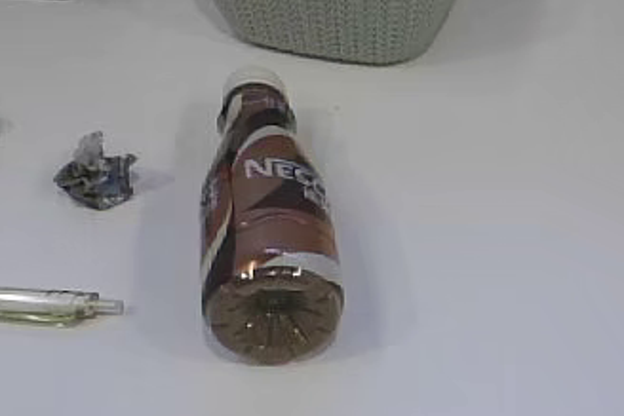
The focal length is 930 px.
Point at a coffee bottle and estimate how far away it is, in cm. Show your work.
Pixel: (273, 285)
Edges: (202, 216), (328, 216)
Span in the image = 328 - 202 = 126 px
True span ≈ 5.3 cm
Depth = focal length × true span / span in the image = 930 × 5.3 / 126 = 39.1 cm
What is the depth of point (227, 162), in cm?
41.0
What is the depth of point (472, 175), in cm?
48.9
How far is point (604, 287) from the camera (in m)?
0.444
